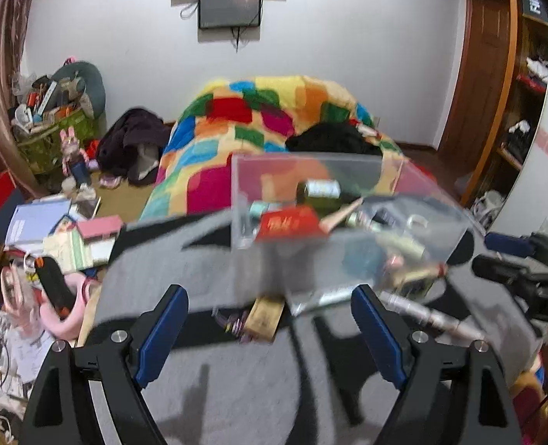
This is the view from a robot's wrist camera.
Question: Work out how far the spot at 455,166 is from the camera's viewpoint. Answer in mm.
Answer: 1818 millimetres

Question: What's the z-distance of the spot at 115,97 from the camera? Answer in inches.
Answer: 50 inches

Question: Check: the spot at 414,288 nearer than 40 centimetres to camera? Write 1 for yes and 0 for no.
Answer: 1

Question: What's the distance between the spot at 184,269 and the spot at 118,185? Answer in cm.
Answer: 80 centimetres

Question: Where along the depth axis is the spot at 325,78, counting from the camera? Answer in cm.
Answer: 154 centimetres

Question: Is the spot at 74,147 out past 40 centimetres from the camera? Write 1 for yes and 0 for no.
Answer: 1

